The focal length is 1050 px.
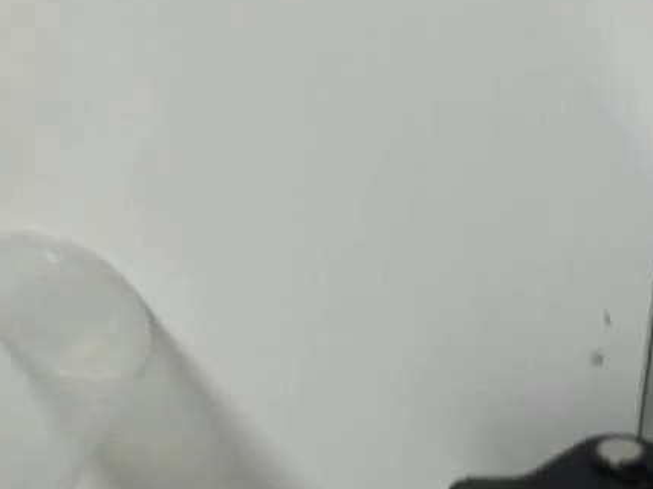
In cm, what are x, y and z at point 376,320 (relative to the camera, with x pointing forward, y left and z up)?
(38.1, -1.9, -2.8)

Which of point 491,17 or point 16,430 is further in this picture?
point 16,430

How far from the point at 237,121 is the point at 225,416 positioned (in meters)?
0.142

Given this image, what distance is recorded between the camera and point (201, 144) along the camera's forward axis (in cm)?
36.0

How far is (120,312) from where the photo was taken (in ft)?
1.374

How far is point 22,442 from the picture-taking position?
36.6 cm

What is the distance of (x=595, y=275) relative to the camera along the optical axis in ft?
1.108

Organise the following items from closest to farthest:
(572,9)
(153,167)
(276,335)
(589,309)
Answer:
(572,9) < (589,309) < (153,167) < (276,335)

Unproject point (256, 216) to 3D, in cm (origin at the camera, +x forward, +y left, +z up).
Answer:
(37.1, 2.2, 0.9)

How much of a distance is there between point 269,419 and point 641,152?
0.198 metres

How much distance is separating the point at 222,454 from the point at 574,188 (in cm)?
20.9

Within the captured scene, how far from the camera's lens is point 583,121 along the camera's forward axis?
30.6 centimetres

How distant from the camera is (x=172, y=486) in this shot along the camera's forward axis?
0.479 metres

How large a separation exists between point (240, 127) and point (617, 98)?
12.3 centimetres

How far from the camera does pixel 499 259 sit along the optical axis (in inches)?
13.65

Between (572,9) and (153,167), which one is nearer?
(572,9)

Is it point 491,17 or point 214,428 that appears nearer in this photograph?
point 491,17

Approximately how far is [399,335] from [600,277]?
80mm

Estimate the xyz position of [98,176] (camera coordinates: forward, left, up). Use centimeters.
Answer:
(38.3, 7.5, 2.3)

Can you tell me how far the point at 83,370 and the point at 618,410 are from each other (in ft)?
0.649

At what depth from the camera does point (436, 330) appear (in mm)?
375

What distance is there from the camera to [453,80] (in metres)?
0.313

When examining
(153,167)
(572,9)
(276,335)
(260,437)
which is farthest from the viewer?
(260,437)
